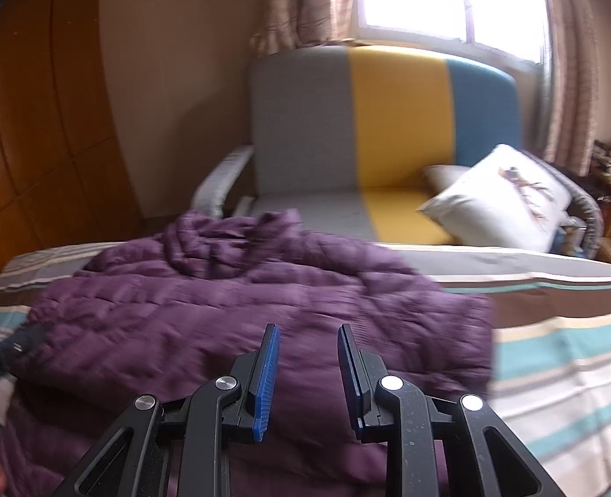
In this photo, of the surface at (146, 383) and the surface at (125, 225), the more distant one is the surface at (125, 225).
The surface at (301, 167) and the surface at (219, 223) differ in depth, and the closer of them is the surface at (219, 223).
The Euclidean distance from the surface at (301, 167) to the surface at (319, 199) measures 5.8in.
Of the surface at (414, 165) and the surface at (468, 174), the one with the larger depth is the surface at (414, 165).
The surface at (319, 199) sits 34.5in from the camera.
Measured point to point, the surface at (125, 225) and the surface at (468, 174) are 65.0in apart.
